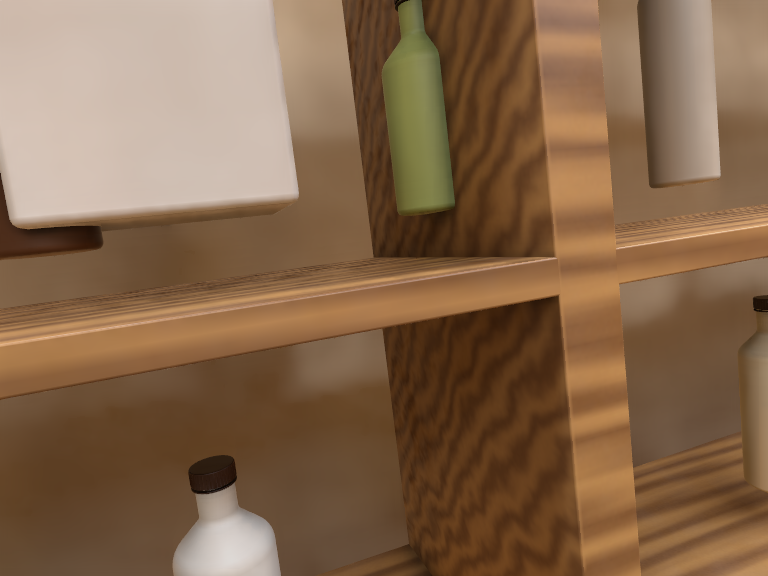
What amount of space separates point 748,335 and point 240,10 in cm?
166.2

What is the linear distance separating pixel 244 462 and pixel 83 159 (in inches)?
31.10

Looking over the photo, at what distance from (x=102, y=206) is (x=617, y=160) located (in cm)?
125.9

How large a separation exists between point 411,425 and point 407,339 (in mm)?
133

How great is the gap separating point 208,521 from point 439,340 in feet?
1.01

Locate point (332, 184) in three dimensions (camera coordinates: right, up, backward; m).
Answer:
(-0.107, 0.215, -1.071)

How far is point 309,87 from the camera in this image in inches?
41.09

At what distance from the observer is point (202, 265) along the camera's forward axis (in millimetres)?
993

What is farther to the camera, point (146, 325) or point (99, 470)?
point (99, 470)

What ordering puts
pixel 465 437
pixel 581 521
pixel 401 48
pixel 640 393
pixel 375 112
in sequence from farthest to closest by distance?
pixel 640 393, pixel 375 112, pixel 465 437, pixel 401 48, pixel 581 521

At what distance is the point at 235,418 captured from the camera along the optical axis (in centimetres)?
103.0

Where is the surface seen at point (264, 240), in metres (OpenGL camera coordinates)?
(-0.239, 0.095, -1.030)

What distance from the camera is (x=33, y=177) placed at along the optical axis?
15.09 inches

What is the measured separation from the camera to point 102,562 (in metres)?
0.96

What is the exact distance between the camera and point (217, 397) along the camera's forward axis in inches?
39.98

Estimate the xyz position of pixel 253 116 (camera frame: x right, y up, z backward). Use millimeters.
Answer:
(-110, 145, -434)

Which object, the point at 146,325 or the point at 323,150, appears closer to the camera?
the point at 146,325

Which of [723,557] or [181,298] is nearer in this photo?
[181,298]

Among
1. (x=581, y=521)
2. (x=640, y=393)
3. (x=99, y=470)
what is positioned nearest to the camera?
(x=581, y=521)

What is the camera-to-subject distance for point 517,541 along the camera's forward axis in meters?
0.51

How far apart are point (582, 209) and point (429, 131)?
0.19 metres

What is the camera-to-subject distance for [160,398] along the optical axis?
0.98 meters

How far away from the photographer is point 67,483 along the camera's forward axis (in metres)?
0.93
